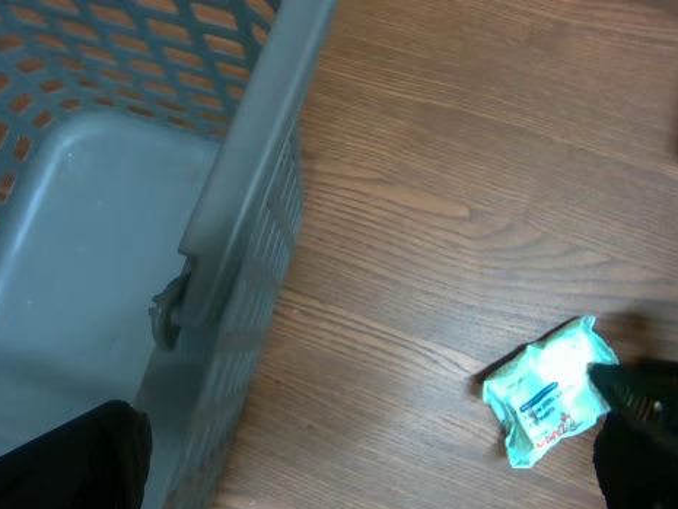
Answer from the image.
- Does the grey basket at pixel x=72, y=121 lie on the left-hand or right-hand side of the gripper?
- left
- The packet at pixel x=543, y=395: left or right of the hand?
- right
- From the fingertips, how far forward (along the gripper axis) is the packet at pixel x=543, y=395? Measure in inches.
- ~8.3 in
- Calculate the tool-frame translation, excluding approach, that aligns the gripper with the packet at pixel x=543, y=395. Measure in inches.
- 5.3 in right; 7.0 in down
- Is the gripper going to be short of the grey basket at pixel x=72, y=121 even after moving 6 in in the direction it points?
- yes
